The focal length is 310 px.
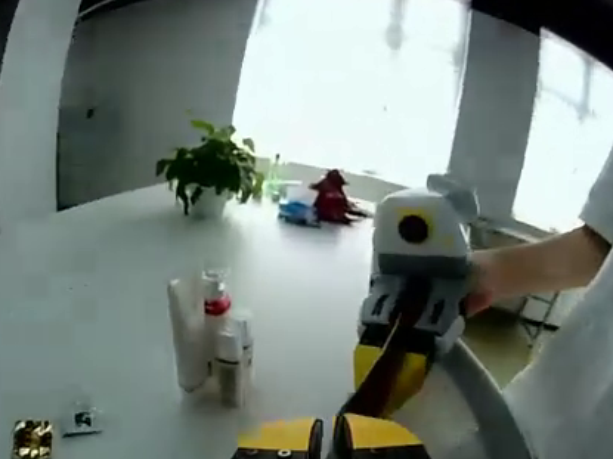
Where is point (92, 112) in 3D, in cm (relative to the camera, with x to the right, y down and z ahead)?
(-229.3, -135.5, 264.5)

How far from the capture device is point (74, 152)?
9.069ft

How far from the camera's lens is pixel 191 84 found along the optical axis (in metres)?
2.497

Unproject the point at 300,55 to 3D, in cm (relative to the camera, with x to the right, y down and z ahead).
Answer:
(-5.8, -148.2, 235.7)

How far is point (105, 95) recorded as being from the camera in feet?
8.503

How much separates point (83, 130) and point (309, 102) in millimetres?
2470

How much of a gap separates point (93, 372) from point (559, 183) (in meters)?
3.176

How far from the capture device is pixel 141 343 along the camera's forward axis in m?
0.430

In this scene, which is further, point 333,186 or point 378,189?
point 378,189

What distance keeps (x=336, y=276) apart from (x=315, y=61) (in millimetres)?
2180

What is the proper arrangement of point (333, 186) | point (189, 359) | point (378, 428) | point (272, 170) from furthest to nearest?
point (272, 170), point (333, 186), point (189, 359), point (378, 428)

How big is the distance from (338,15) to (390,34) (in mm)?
460

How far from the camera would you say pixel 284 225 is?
1189 millimetres

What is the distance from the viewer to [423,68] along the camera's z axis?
219.4cm

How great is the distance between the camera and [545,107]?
6.501 ft

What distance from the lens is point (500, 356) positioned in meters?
1.787

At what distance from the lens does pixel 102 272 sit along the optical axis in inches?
24.38

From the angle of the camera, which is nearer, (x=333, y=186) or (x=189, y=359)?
(x=189, y=359)

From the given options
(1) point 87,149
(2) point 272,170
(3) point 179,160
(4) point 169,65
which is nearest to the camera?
(3) point 179,160

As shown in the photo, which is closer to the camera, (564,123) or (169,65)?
(564,123)

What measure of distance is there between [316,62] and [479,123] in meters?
1.393

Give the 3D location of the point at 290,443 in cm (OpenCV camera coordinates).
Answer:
(-0.5, 6.3, 7.7)

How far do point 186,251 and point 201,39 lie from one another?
2.499m
